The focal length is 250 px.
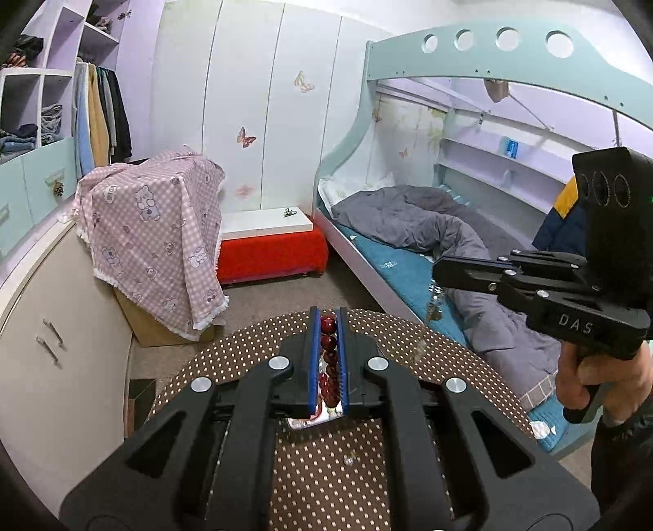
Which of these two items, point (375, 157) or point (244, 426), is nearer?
point (244, 426)

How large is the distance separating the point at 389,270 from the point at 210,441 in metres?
1.11

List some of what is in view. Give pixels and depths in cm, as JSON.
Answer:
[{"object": "dotted counter", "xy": [253, 347], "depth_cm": 36.5}]

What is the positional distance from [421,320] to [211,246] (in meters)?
1.04

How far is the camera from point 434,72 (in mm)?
905

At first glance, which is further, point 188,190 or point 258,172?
point 258,172

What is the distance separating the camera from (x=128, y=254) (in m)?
0.75

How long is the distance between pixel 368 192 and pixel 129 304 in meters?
1.54

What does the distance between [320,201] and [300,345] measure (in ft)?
5.39

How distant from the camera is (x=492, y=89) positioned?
727 millimetres

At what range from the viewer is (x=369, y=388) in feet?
0.24

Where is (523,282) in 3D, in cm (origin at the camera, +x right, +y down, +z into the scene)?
(10.7, 1.6, 10.7)

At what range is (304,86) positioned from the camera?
1.35 meters

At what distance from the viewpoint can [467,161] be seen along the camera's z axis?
5.679ft

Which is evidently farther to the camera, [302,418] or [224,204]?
[224,204]

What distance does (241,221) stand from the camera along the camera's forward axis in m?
1.48

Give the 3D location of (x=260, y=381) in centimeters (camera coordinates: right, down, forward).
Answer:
(-2.1, 4.1, 7.0)

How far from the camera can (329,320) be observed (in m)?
0.12
